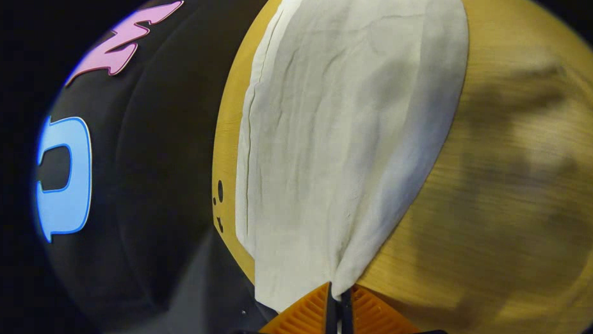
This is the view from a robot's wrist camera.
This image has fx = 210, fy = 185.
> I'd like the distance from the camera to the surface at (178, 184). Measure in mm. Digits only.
519
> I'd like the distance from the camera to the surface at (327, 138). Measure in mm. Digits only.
143
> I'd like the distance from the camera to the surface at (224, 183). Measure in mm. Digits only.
437
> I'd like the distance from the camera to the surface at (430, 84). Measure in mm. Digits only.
76
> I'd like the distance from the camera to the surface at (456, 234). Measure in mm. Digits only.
68
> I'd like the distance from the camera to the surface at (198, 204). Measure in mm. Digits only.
577
